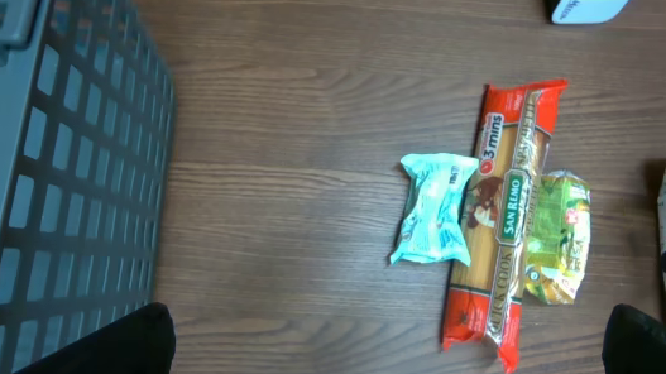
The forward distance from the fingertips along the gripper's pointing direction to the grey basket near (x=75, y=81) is 18 cm.
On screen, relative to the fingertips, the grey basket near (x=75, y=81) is higher.
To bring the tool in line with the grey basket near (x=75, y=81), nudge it left.
